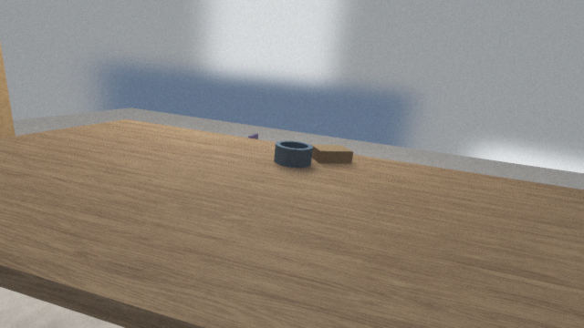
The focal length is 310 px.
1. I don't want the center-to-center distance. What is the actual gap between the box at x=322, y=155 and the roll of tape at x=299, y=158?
22 mm
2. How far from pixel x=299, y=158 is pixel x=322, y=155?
88 mm
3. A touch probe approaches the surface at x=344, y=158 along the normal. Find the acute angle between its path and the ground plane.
0 degrees
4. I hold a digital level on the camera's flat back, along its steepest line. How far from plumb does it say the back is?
16 degrees
